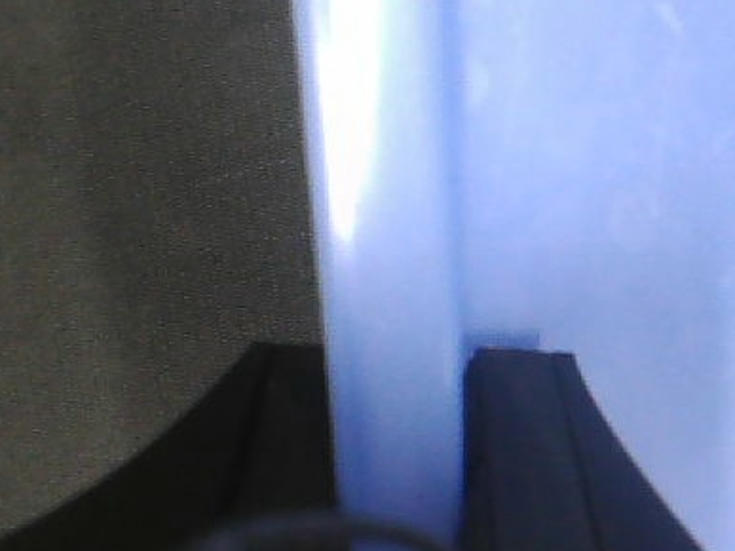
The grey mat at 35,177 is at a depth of 287 millimeters.
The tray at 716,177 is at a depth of 140 millimeters.
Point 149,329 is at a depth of 293 millimeters.
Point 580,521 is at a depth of 79 millimeters.
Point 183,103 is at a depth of 280 millimeters.
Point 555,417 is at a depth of 96 millimeters.
